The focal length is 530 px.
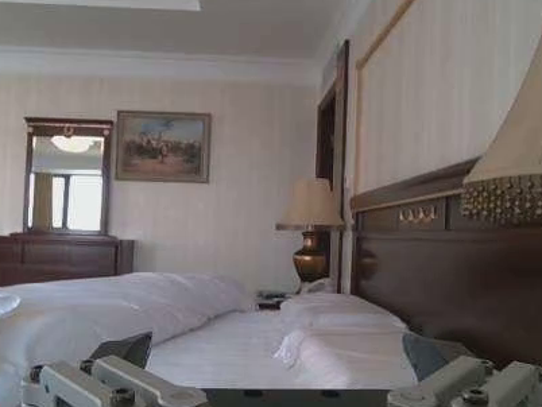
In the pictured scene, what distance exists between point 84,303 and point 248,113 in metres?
3.21

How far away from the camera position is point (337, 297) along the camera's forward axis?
242.2 cm

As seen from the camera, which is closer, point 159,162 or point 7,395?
point 7,395

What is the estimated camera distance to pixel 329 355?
4.091 feet

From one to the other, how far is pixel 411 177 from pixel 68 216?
3.18 meters

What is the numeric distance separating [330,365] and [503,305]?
17.31 inches

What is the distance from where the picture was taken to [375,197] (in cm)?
235.5

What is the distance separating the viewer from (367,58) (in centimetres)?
289.8

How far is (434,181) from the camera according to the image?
1691 millimetres

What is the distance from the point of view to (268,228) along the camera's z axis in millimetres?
4454

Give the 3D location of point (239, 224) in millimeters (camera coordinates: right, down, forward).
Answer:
(-267, 179, 4440)

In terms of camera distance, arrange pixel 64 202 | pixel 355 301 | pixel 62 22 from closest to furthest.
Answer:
pixel 355 301 → pixel 62 22 → pixel 64 202

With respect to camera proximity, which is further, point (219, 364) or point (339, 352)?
point (219, 364)

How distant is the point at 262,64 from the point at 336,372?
12.266ft

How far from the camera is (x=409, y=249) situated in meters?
1.95

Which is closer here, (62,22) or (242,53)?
(62,22)

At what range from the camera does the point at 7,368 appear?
1071mm

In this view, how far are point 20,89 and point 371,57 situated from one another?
303.1 cm

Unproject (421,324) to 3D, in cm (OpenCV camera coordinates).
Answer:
(50.7, 40.9, 178.5)

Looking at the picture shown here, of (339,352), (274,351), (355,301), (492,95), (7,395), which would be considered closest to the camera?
(7,395)

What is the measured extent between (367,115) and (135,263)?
2440 millimetres

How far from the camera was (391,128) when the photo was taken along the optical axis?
237.5cm

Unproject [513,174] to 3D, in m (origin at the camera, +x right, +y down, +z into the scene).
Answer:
(0.237, -0.028, 0.524)
